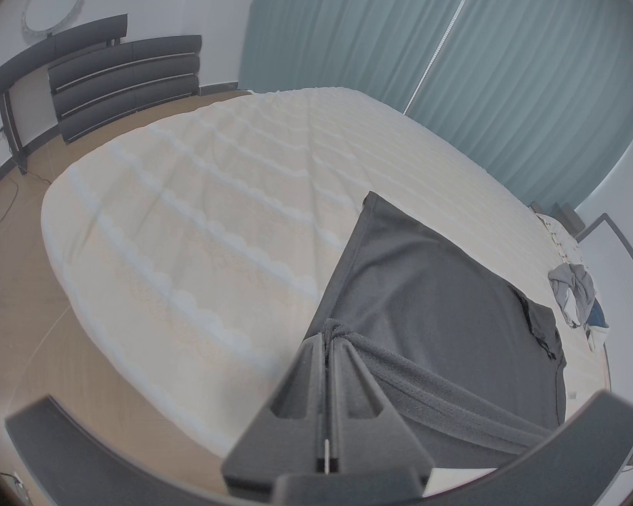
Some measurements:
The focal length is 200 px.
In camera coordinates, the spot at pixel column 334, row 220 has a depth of 25.9 centimetres.
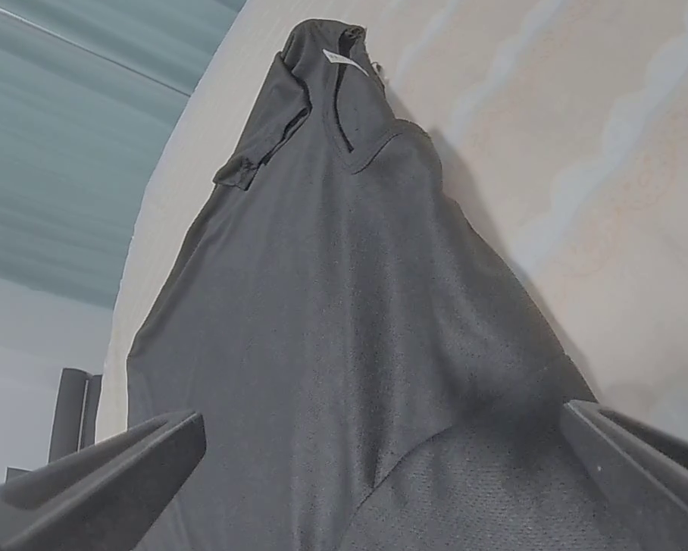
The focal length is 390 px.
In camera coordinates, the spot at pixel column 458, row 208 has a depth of 16.1 centimetres.
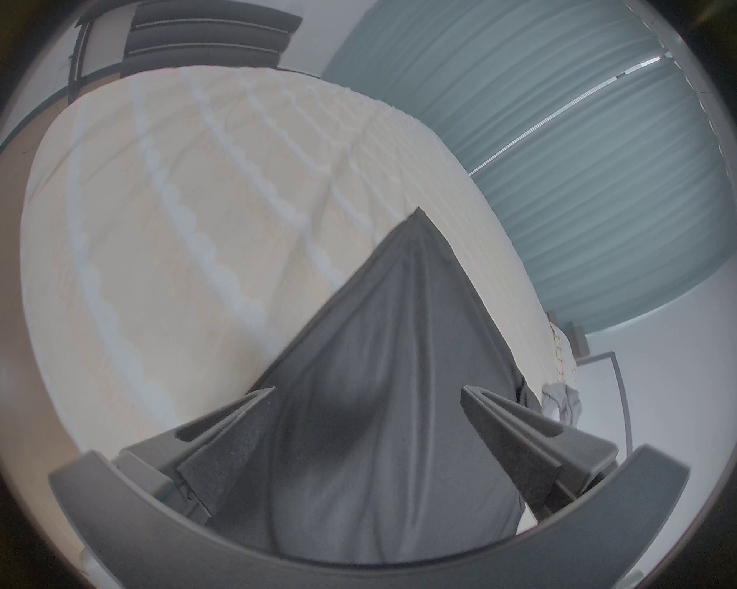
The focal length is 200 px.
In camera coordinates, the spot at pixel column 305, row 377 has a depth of 12.0 centimetres.
